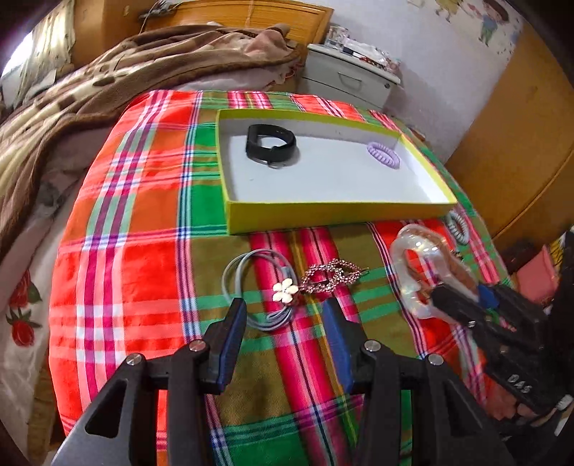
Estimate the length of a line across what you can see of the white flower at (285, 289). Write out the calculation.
Real size ≈ 1.7 cm
Edge pixels: (273, 300), (293, 284)
Apparent size = √((293 − 273)² + (300 − 284)²) = 26 px
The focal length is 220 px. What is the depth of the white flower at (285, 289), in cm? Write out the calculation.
Depth = focal length × real size ÷ apparent size = 220 × 1.7 ÷ 26 = 14.4 cm
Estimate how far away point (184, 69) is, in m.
0.360
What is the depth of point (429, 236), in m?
0.128
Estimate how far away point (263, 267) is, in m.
0.151
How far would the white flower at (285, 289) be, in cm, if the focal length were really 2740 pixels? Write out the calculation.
Depth = focal length × real size ÷ apparent size = 2740 × 1.7 ÷ 26 = 179.2 cm
